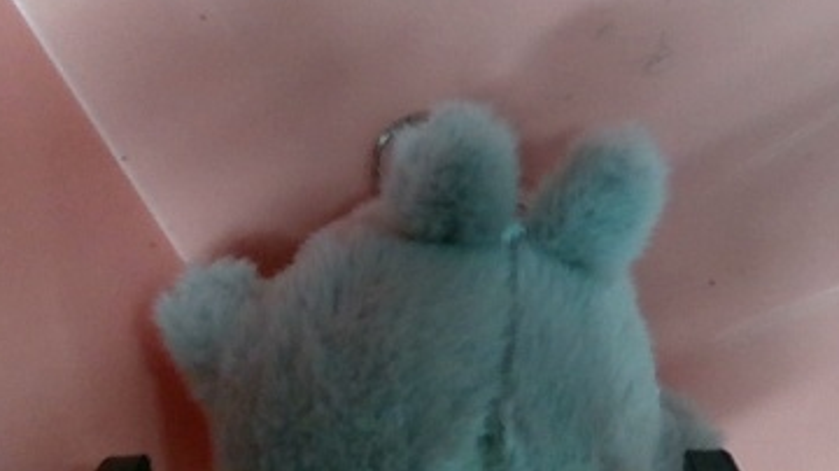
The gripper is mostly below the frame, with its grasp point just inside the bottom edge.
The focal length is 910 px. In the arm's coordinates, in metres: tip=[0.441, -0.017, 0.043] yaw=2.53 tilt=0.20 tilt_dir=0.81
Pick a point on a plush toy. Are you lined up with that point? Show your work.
Plush toy: pixel (450, 434)
Where the gripper would land: (419, 469)
Gap right in the picture ≈ 0.007 m
Gap up in the picture ≈ 0.015 m
Picture right, in the arm's axes = (cos(yaw), sin(yaw)) = (cos(2.53), sin(2.53)) = (-0.819, 0.574)
Picture up, in the arm's axes = (-sin(yaw), cos(yaw)) = (-0.574, -0.819)
Move = gap right × picture right + gap up × picture up = 0.007 × (-0.819, 0.574) + 0.015 × (-0.574, -0.819) = (-0.014, -0.008) m
Target = tip + move = (0.441, -0.017) + (-0.014, -0.008) = (0.427, -0.025) m
Distance to move = √((-0.014)² + (-0.008)²) = 0.016 m
Lined up (within 0.02 m)? 0.016 < 0.02, so yes
